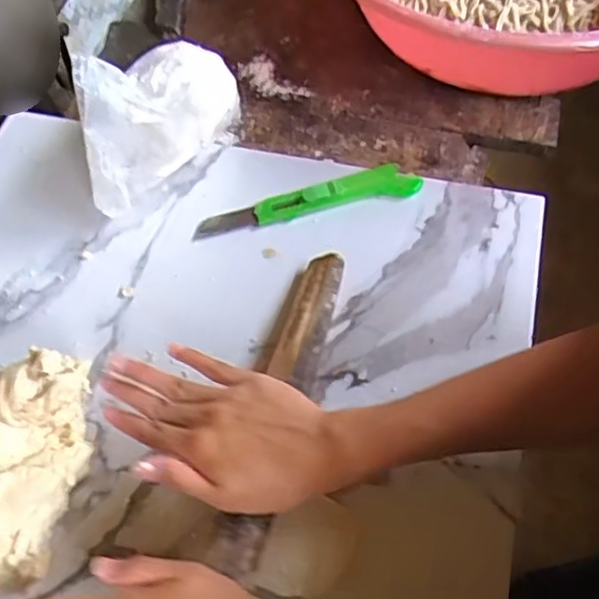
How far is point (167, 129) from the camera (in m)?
0.467
